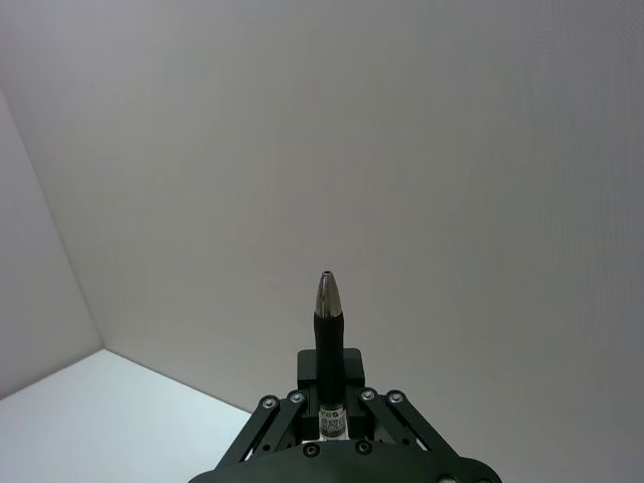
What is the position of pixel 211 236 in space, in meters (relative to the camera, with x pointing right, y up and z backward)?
(-0.115, 0.005, -0.425)

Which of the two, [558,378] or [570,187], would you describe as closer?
[570,187]

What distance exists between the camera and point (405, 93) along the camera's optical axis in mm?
236

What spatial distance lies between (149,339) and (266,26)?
512mm

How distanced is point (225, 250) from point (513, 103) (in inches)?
11.97

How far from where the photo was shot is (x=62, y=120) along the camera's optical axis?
54.2 centimetres

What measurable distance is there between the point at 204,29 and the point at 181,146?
118 millimetres

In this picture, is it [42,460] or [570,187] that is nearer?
[570,187]

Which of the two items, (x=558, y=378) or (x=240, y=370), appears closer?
(x=558, y=378)

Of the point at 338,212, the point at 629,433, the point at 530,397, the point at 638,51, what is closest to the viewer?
the point at 638,51

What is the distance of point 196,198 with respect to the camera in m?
0.42

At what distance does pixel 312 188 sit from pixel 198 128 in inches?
5.60

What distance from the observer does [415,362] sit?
0.30 metres

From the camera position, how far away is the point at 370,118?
25.7 cm

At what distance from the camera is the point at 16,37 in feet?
1.76

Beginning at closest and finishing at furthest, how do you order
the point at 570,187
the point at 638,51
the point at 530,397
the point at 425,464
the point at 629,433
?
1. the point at 425,464
2. the point at 638,51
3. the point at 570,187
4. the point at 629,433
5. the point at 530,397

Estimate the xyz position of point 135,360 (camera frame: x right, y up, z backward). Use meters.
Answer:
(-0.323, -0.209, -0.693)

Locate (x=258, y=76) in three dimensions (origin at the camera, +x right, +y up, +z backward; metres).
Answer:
(-0.047, 0.128, -0.307)

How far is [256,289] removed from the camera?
1.336 ft

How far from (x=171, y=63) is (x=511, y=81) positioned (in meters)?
0.30

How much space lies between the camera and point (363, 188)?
279mm

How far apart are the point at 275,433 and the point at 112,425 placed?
53.6 centimetres

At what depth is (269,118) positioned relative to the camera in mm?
314
